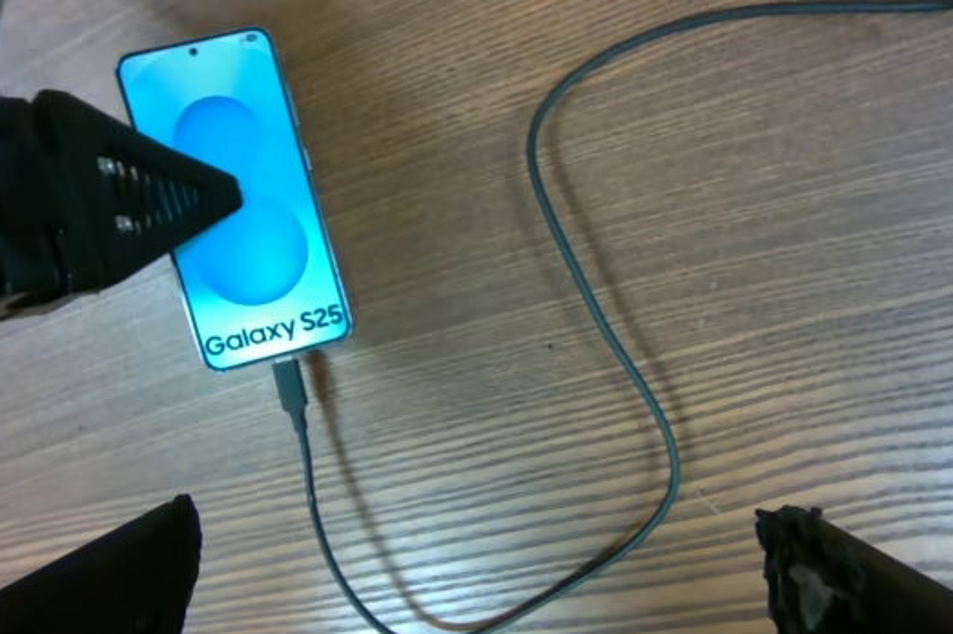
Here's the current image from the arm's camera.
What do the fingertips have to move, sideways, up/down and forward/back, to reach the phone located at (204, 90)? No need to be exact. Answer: The arm brings its fingertips to the phone located at (204, 90) by translating the gripper 13 centimeters left, 5 centimeters up and 21 centimeters forward.
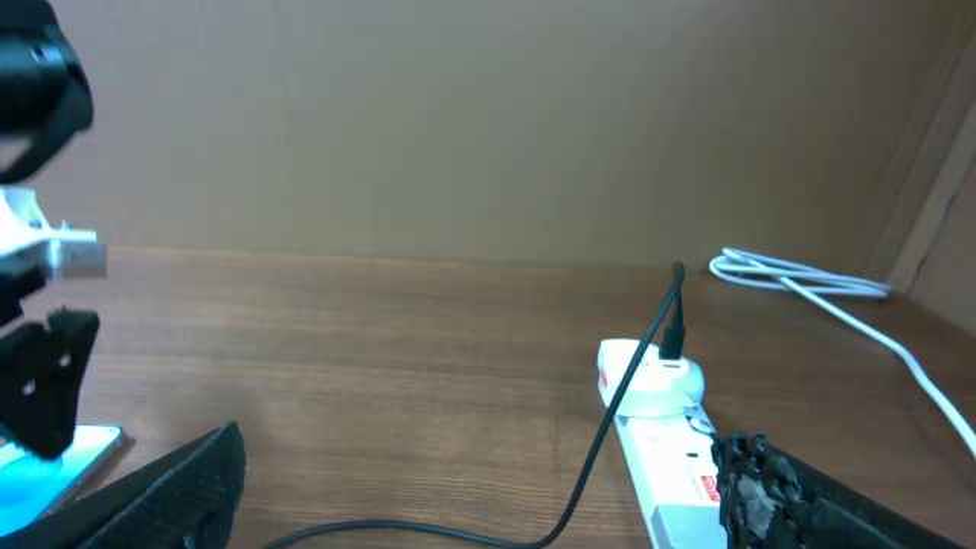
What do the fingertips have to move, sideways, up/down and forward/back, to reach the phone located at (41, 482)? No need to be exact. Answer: The arm brings its fingertips to the phone located at (41, 482) by translating the gripper 26 centimeters left, 16 centimeters down and 14 centimeters forward.
